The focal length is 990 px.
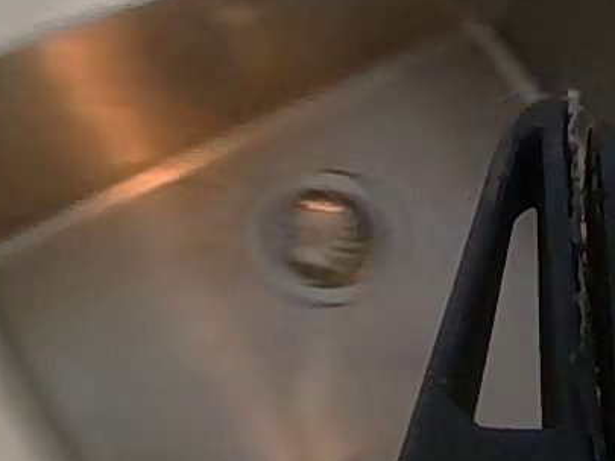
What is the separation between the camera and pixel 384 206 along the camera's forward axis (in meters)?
0.764

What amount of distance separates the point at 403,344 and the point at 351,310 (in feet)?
0.148

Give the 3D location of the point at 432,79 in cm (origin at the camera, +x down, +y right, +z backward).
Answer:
(-12.8, 10.6, -82.4)

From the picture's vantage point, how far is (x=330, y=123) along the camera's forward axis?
0.788 m

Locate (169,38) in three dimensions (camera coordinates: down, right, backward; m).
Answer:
(-0.118, -0.082, -0.617)

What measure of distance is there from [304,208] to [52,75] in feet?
0.767

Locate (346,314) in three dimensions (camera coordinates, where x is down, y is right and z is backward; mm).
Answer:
(60, 31, -720)

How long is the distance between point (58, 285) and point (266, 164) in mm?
172

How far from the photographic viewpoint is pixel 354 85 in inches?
31.62

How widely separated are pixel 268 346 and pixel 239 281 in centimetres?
5.2

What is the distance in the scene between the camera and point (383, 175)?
0.776 meters

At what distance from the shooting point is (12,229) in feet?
2.256

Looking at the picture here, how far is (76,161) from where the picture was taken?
66.8cm

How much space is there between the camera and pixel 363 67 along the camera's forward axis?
0.794 meters

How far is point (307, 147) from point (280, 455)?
0.238 meters

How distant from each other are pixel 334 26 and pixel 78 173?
204 mm

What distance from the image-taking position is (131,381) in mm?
675

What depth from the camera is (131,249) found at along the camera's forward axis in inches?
28.18
